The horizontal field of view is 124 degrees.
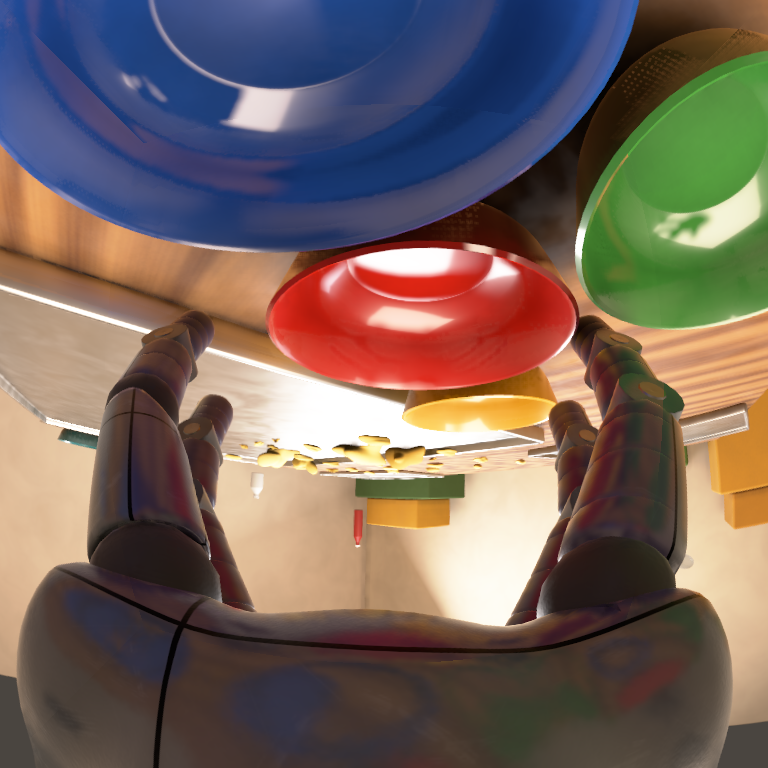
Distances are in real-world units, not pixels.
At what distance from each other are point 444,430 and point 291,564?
301.2cm

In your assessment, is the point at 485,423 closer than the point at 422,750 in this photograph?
No

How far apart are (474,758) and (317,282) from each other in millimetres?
157

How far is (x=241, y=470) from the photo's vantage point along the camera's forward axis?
2.672 metres

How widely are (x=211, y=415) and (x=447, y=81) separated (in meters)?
0.154

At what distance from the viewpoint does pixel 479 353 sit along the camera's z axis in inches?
7.06

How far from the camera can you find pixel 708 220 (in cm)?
8.9

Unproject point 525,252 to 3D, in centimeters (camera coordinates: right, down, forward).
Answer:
(3.8, -3.5, 8.6)

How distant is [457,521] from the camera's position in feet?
8.802

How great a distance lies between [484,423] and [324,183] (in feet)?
0.880

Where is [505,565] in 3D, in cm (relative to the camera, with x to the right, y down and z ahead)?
(89.1, 133.1, 227.4)

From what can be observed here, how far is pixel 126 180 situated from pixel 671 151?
0.526 feet

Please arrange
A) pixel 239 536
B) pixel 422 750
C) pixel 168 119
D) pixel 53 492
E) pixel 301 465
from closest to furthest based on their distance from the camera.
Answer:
pixel 422 750 → pixel 168 119 → pixel 301 465 → pixel 53 492 → pixel 239 536

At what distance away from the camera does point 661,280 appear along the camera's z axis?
108 millimetres

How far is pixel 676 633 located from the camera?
21 millimetres

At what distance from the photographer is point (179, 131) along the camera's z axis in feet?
0.224

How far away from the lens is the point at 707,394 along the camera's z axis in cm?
34.7

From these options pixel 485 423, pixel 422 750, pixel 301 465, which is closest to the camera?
pixel 422 750

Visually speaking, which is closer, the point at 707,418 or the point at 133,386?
the point at 133,386

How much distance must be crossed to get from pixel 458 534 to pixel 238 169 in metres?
2.929

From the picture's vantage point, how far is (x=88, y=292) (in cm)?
14.7

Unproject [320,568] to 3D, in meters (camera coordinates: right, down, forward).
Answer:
(-0.584, 1.698, 2.942)

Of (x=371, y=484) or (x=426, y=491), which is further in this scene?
(x=371, y=484)
